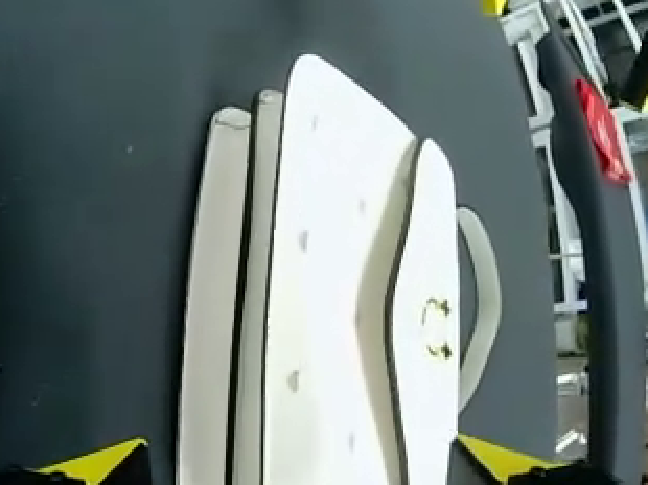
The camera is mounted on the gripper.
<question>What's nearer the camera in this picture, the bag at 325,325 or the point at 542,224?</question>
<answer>The bag at 325,325</answer>
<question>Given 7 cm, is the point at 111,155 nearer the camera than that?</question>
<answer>No</answer>
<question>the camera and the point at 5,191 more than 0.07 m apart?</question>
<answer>Yes</answer>
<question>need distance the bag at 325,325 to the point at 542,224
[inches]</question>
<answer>~17.6 in</answer>
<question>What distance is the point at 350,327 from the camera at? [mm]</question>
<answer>~157 mm</answer>
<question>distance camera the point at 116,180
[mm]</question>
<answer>~165 mm</answer>
